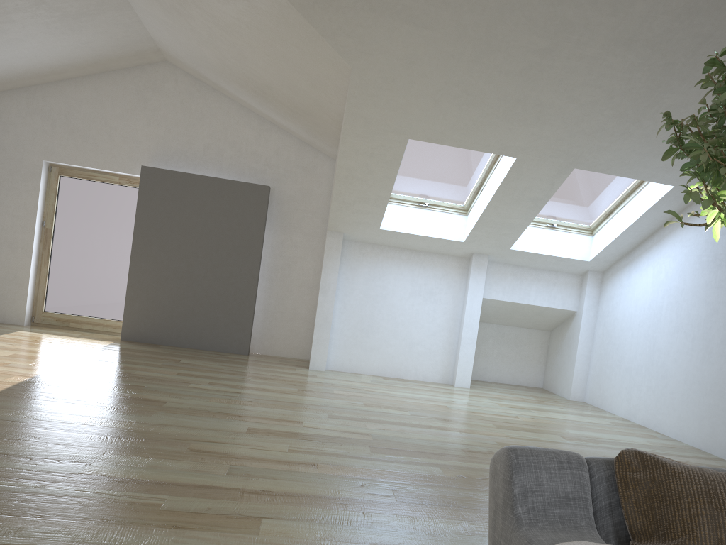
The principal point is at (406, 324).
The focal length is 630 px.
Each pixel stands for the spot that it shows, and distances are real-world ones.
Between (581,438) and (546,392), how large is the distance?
316cm

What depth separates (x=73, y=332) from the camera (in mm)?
8195

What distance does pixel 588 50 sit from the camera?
4647 mm

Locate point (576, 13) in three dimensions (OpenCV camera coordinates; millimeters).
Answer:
(1168, -2142, 4338)

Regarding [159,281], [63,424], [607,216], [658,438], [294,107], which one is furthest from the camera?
[159,281]

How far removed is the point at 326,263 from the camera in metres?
7.70

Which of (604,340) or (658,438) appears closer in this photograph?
(658,438)

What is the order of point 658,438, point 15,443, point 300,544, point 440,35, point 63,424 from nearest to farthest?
1. point 300,544
2. point 15,443
3. point 63,424
4. point 440,35
5. point 658,438

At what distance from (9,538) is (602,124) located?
16.7 feet

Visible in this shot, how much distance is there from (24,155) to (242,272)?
313cm

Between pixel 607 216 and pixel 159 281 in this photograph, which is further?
pixel 159 281

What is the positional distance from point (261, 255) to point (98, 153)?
2.46 meters

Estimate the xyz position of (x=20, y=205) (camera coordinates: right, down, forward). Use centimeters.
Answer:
(-496, -153, 809)

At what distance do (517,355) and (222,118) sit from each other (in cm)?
525

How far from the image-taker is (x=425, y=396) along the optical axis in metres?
6.84

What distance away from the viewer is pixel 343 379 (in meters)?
7.29

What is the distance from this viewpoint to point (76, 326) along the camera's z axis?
27.7 ft

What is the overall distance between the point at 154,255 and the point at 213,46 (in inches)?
111

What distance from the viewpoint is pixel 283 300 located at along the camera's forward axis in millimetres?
8651

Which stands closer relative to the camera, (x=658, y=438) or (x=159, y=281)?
(x=658, y=438)

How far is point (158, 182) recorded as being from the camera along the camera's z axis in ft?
26.3

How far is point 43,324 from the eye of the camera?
8405 millimetres

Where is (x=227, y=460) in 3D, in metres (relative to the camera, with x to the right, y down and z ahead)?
(-0.98, 0.74, 3.44)
